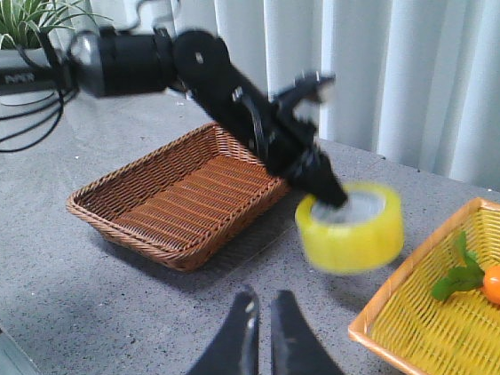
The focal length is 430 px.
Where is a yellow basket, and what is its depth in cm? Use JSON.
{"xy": [471, 350], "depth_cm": 42.6}
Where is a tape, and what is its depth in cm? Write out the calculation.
Location: (361, 244)
Endpoints: (301, 242), (402, 215)
Size in pixels = sqrt((402 - 301)^2 + (242 - 215)^2) = 105 px
Real size ≈ 10.8 cm
Depth = focal length * real size / size in pixels = 430 * 10.8 / 105 = 44.2 cm
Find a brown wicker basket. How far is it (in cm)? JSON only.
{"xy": [177, 203], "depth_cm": 68.1}
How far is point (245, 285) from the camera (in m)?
0.536
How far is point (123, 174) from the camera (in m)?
0.665
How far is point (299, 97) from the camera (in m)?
0.441
